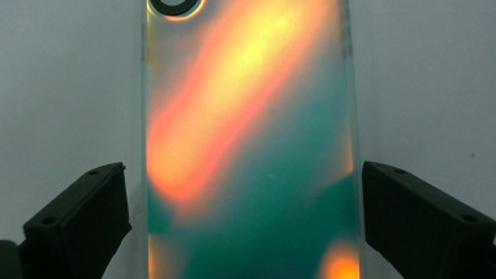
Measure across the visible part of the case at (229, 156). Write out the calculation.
True size ≈ 8.0 cm
Endpoints: (146, 157), (355, 155)
Size in the image = sqrt((355 - 146)^2 + (157 - 155)^2) = 209 px
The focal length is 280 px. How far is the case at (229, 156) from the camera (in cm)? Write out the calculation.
Depth = focal length * true size / size in the image = 280 * 8.0 / 209 = 10.7 cm
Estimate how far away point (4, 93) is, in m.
0.12
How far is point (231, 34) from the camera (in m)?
0.11
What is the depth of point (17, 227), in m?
0.11
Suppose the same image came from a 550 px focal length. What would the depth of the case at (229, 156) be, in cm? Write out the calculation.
Depth = focal length * true size / size in the image = 550 * 8.0 / 209 = 21.1 cm
